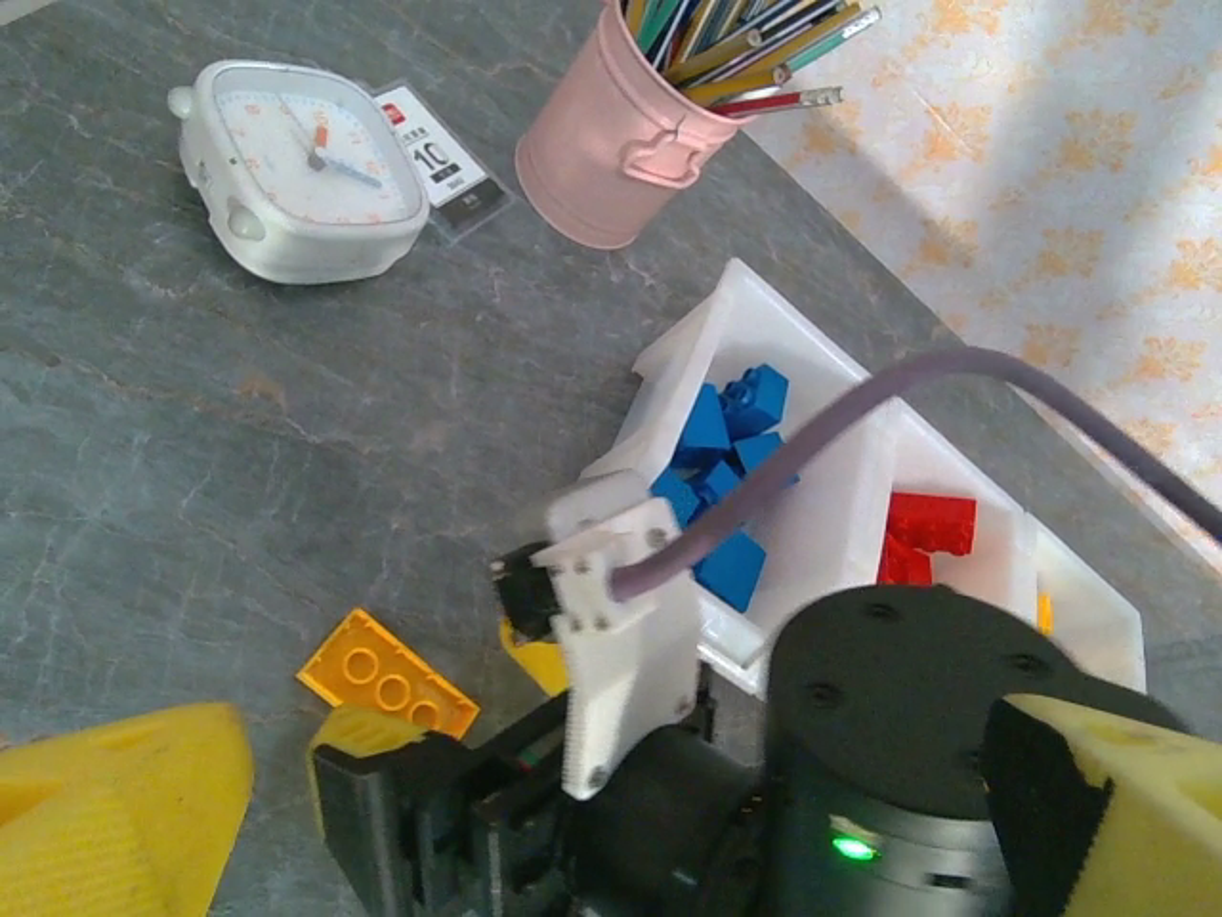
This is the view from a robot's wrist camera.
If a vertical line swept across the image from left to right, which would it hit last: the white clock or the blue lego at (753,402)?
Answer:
the blue lego
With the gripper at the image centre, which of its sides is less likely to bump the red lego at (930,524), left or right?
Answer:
left
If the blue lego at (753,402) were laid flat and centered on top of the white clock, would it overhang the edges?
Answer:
no
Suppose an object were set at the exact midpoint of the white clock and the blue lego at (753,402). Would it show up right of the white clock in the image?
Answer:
yes
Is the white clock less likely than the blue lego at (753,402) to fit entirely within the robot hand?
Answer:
yes
